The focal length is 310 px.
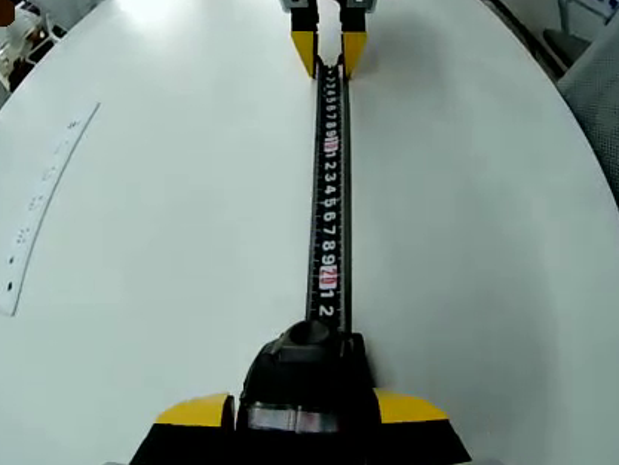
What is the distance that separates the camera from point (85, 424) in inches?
6.38

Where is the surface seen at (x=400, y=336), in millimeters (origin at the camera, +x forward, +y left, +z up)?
(169, -52, -59)

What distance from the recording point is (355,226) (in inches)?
8.05

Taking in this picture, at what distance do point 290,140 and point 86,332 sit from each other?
0.227m

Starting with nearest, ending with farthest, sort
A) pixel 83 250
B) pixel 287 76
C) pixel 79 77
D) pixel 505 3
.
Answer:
1. pixel 83 250
2. pixel 287 76
3. pixel 79 77
4. pixel 505 3

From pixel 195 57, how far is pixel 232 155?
0.208 meters

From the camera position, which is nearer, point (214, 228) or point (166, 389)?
point (166, 389)

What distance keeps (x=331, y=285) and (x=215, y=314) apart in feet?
0.248

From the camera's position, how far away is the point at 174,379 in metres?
0.174

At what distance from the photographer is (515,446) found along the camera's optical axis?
0.125 m

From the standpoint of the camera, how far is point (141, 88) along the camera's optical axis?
334 millimetres

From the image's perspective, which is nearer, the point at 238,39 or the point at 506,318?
the point at 506,318

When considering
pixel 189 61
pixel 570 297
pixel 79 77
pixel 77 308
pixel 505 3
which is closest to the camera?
pixel 570 297

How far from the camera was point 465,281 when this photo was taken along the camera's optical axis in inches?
6.97

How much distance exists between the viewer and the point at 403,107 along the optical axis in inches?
9.80

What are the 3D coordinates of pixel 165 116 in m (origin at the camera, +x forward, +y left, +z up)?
(0.293, 0.151, 0.122)

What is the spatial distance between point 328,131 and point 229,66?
0.170 metres

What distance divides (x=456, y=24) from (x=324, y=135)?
0.918 feet

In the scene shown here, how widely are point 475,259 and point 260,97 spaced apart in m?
0.233

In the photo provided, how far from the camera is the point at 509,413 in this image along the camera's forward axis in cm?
13.6

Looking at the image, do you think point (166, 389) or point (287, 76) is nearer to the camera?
point (166, 389)

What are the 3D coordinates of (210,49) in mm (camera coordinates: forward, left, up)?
(348, 130, 238)

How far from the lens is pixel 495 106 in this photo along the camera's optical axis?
24.0 centimetres
